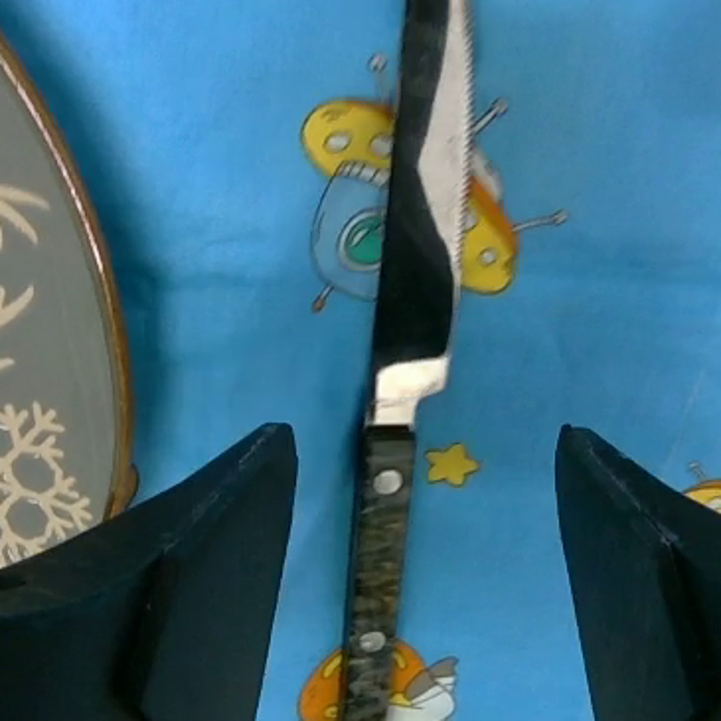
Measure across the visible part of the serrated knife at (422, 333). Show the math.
Real span ~ 1.6 cm
Edge pixels: (373, 329), (452, 336)
Apparent span = sqrt((452 - 373)**2 + (336 - 329)**2) = 79 px
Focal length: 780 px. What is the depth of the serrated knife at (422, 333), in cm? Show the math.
Depth = focal length * real span / apparent span = 780 * 1.6 / 79 = 15.8 cm
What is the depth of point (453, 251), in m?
0.151
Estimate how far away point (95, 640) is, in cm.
6.2
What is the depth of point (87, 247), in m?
0.134
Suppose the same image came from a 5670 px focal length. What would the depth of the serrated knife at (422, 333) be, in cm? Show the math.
Depth = focal length * real span / apparent span = 5670 * 1.6 / 79 = 114.8 cm
